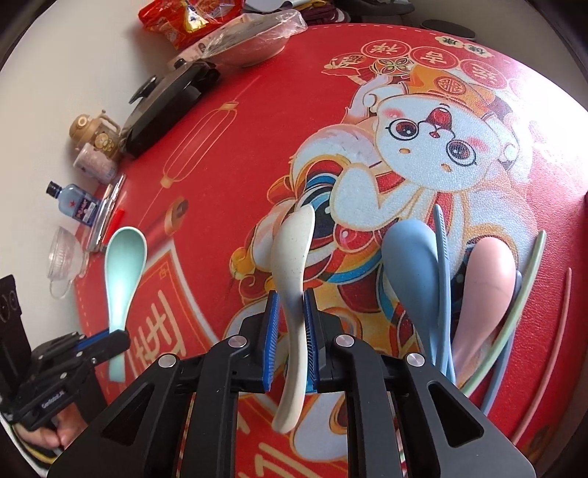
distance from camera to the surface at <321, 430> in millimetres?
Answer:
The depth is 105 mm.
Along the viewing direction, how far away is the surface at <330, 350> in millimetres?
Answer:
75 mm, roughly.
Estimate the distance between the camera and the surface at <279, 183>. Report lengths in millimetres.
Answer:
It's 184 mm away.
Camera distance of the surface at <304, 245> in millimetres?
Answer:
About 133 mm.
